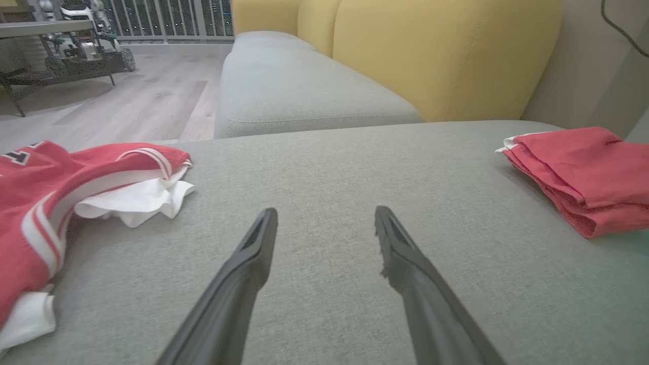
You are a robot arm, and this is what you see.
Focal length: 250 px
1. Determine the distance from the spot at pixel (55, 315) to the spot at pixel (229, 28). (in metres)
4.111 metres.
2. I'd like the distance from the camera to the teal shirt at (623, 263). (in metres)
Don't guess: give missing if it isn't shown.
missing
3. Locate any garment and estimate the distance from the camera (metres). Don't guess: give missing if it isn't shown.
(583, 172), 0.263 metres
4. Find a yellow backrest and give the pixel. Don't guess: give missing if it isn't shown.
(431, 50)
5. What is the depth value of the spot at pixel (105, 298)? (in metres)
0.169 metres.
